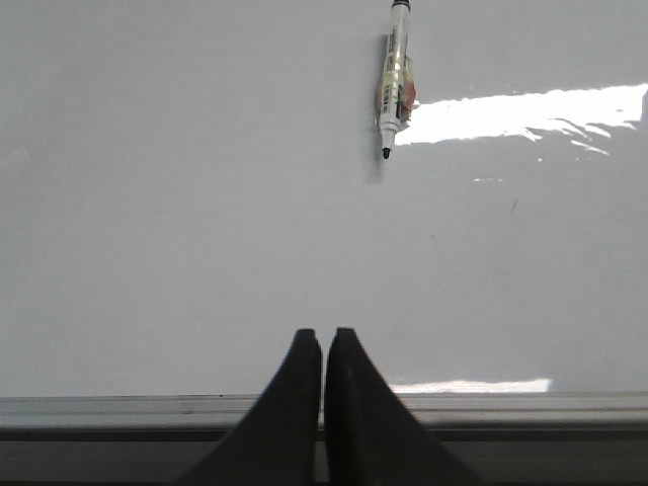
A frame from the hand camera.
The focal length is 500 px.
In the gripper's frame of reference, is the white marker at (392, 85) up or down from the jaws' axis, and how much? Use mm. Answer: up by 37 mm
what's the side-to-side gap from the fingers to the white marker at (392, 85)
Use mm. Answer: right by 55 mm
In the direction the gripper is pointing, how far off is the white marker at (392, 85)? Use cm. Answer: around 28.5 cm
